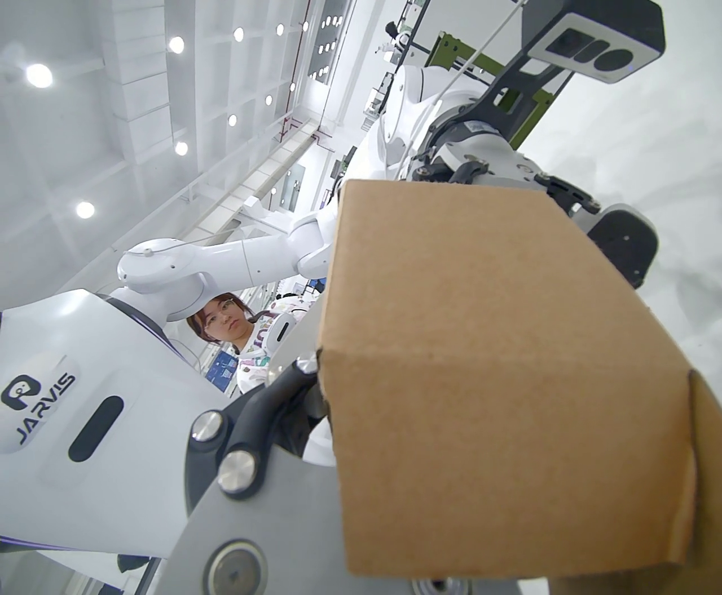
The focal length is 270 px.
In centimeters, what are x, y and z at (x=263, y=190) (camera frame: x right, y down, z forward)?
(-187.9, -178.0, 539.9)

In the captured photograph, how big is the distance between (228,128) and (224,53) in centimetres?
112.4

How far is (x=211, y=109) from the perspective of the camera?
4.30 m

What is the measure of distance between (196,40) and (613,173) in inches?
204.18

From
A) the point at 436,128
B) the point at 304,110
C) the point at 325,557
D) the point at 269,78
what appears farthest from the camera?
the point at 304,110

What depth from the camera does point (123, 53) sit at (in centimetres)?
291.6

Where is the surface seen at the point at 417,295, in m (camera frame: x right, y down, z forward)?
(0.014, 0.004, 0.063)

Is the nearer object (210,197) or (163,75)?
(163,75)

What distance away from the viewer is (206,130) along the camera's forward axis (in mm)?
4440

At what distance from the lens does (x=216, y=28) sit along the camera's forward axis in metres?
3.71

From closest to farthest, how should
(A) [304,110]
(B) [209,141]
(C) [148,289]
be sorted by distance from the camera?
(C) [148,289] → (B) [209,141] → (A) [304,110]

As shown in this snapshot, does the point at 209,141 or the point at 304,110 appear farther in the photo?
the point at 304,110

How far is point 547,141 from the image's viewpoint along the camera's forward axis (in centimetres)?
36.1

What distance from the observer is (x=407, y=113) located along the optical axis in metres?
0.25

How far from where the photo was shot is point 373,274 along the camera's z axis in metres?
0.07

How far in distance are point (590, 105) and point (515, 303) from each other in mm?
401

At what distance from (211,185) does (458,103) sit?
5.54 m

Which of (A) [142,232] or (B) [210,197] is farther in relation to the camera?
(B) [210,197]

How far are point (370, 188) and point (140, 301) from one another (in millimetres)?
454

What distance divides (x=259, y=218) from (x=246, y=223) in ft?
0.92

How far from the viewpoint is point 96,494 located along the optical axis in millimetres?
239

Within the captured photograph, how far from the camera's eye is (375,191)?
4.02 inches

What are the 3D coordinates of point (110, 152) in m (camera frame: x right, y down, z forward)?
(-3.308, -1.685, 3.406)
